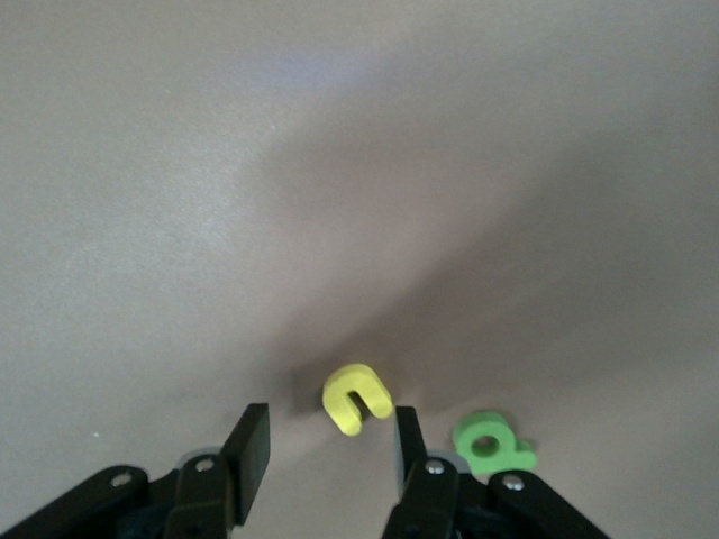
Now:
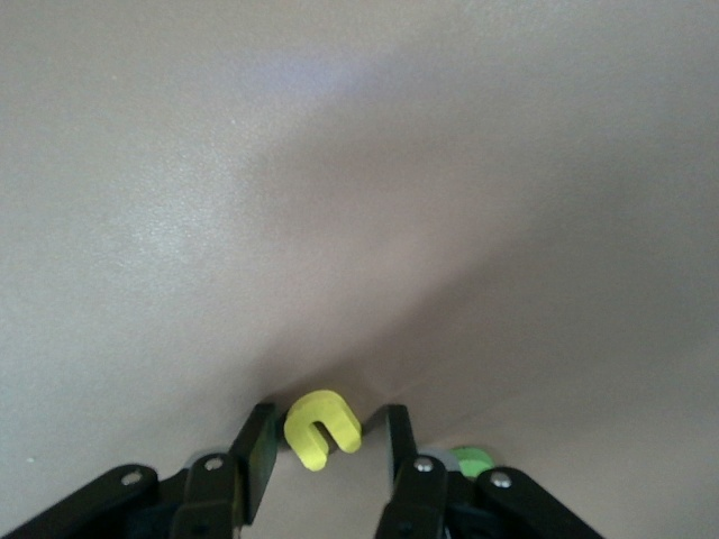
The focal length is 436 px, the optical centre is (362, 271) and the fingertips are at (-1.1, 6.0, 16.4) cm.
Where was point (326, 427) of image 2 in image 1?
[360, 396]
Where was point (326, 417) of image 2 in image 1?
[360, 387]
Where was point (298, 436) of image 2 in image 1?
[335, 405]
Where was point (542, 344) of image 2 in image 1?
[546, 313]
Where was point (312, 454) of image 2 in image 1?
[349, 421]
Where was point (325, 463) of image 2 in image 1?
[360, 428]
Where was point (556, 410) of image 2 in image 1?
[564, 373]
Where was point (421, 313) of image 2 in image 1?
[434, 288]
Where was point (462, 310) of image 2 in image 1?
[470, 284]
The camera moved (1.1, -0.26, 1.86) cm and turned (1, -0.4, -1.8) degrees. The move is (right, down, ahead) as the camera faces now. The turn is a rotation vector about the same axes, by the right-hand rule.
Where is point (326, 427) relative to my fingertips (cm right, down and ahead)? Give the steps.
In image 1: (360, 396)
Lens distortion: small
Corrected for the turn = (360, 396) rotated by (-1, 0.4, 1.8) degrees = (359, 404)
Shift in x = 359 - 326 = 33 px
Pixels from centre = 359 - 362 = -3 px
Depth = (focal length * move right - pixels from centre * move ahead) / shift = (436 * 1.1 - (-3) * 1.86) / 33 = (479.6 - (-5.58)) / 33 = 485.18 / 33 = 14.7 cm
Right of the camera = (x - centre x) * depth / focal length = (326 - 362) * 14.7 / 436 = -1.2 cm
Down from the camera = (y - centre y) * depth / focal length = (427 - 271) * 14.7 / 436 = 5.3 cm
From the fingertips = (right, down, depth) - fingertips = (-1.2, 5.3, 14.7) - (-1.1, 6.0, 16.4) = (-0.1, -0.7, -1.7) cm
If I closed now, would that point be between the fingertips? yes
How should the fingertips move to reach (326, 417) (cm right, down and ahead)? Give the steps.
In image 1: (360, 387)
Lens distortion: small
Corrected for the turn = (360, 387) rotated by (-1, 0.4, 1.8) degrees = (359, 395)
Shift in x = 359 - 326 = 33 px
Pixels from centre = 359 - 362 = -3 px
Depth = (focal length * move right - pixels from centre * move ahead) / shift = (436 * 1.1 - (-3) * 1.86) / 33 = (479.6 - (-5.58)) / 33 = 485.18 / 33 = 14.7 cm
Right of the camera = (x - centre x) * depth / focal length = (326 - 362) * 14.7 / 436 = -1.2 cm
Down from the camera = (y - centre y) * depth / focal length = (417 - 271) * 14.7 / 436 = 4.9 cm
From the fingertips = (right, down, depth) - fingertips = (-1.2, 4.9, 14.7) - (-1.1, 6.0, 16.4) = (-0.1, -1.1, -1.7) cm
If I closed now, would that point be between the fingertips? maybe
